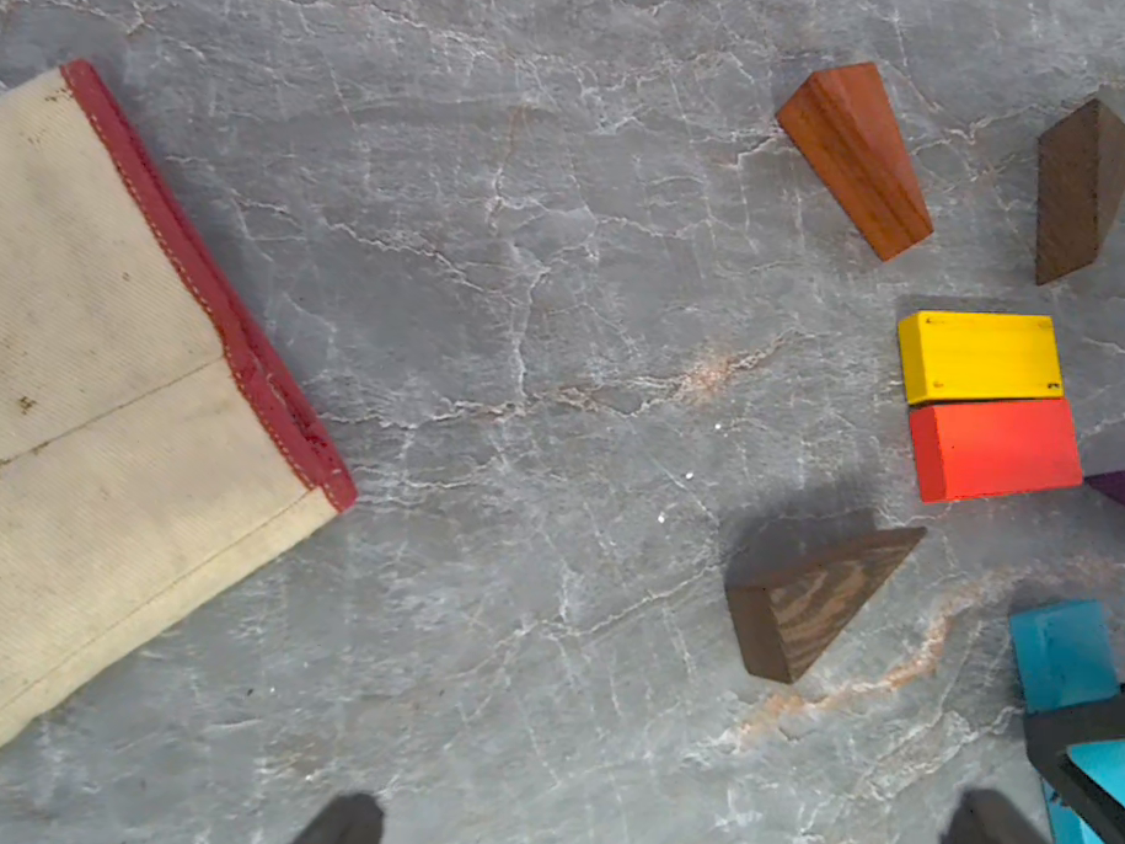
I'd like to know the width of the red block located at (996,449). Use millimetres.
30 mm.
